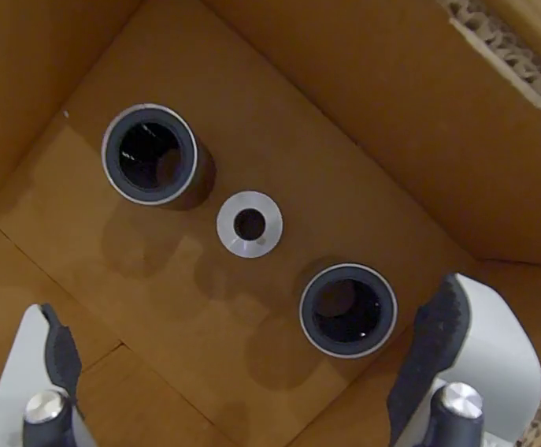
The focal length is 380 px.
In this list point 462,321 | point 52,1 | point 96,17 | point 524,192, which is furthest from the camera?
point 96,17

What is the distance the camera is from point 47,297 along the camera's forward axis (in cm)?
24.3

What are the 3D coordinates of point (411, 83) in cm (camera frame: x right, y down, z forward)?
(5.7, -5.7, 16.3)

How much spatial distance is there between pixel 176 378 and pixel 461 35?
0.841 feet

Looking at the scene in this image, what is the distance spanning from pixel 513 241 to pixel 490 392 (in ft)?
0.48

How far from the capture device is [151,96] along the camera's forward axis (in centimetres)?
27.0

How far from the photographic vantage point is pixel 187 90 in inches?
10.61

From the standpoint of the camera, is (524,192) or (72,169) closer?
(524,192)

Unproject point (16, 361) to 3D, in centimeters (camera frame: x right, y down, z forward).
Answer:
(-6.5, 3.4, 8.7)

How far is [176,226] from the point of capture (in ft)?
0.88

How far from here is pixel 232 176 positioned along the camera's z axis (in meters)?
0.27

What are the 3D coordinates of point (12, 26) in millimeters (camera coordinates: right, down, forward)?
(-133, -102, 198)

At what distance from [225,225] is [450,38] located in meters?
0.14

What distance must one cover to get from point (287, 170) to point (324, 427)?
0.585 feet

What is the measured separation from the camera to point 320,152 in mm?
266

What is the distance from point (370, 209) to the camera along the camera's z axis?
0.26 meters

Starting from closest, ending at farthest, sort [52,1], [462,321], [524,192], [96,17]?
1. [462,321]
2. [524,192]
3. [52,1]
4. [96,17]

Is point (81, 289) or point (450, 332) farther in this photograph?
point (81, 289)

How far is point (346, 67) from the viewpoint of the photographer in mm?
194

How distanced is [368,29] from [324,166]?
0.375 feet

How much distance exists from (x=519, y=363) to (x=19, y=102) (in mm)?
284

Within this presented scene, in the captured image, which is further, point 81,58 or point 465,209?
point 81,58

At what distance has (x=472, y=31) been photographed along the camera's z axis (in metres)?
0.12
